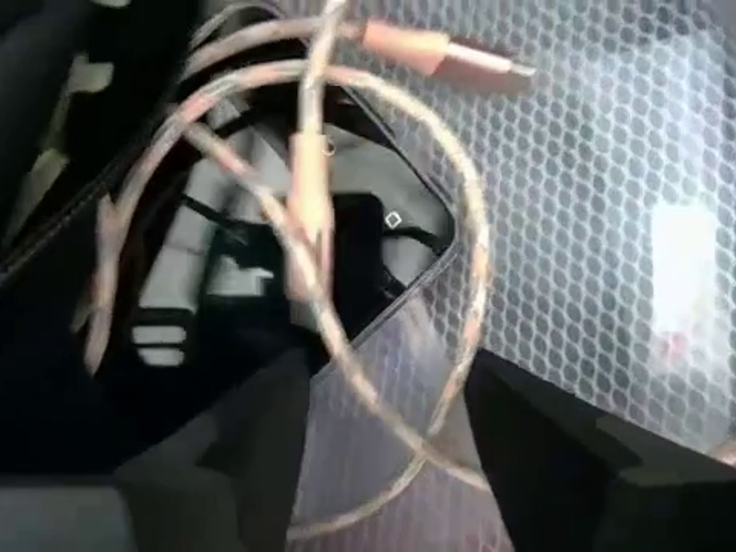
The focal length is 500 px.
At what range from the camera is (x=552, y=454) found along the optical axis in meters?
0.072

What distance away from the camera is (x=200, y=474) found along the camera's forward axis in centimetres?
5.5

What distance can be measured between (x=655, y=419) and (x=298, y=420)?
91 millimetres

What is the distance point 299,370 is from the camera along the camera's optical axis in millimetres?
93

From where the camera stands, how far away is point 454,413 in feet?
0.380

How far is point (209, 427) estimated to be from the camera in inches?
2.67

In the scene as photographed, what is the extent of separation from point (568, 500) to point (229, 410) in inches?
1.94

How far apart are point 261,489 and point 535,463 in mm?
41

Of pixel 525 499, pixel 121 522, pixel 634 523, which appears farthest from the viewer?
pixel 525 499

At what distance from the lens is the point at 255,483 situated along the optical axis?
64 millimetres

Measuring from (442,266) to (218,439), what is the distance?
0.071 metres

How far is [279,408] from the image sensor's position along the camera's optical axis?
79 mm

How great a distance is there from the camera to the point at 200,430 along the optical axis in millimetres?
67

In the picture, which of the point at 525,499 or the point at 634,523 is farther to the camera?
the point at 525,499

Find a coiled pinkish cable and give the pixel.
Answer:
(302, 200)

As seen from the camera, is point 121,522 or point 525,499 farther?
point 525,499

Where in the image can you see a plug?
(459, 65)

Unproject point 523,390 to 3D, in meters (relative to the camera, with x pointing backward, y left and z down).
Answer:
(-0.084, -0.026, 0.019)

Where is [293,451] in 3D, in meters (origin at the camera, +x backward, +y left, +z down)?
(-0.087, 0.013, 0.031)
